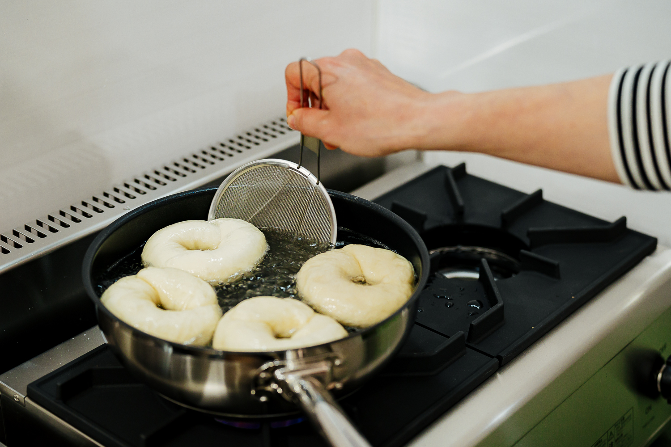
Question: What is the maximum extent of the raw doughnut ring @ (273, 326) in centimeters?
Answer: 8.9 centimeters

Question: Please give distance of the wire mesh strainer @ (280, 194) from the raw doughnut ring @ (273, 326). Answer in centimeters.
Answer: 17.2 centimeters

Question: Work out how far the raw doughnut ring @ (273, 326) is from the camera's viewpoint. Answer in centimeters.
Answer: 70.8 centimeters

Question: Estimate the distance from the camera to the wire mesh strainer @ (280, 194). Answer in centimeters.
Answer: 84.7 centimeters

